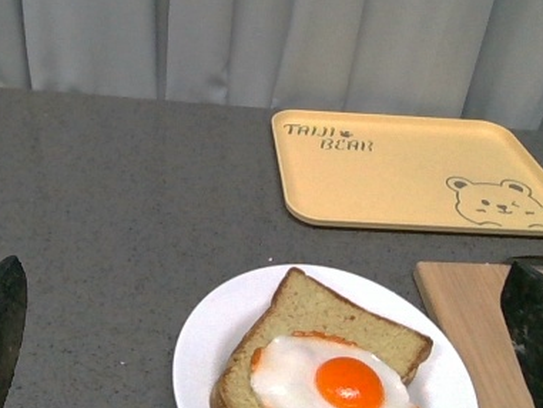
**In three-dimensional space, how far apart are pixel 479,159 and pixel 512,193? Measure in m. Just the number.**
0.072

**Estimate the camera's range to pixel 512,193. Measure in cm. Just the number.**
66.4

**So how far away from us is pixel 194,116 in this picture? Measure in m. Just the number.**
0.730

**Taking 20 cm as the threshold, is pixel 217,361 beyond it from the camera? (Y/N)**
Y

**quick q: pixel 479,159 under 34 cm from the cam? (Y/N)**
N

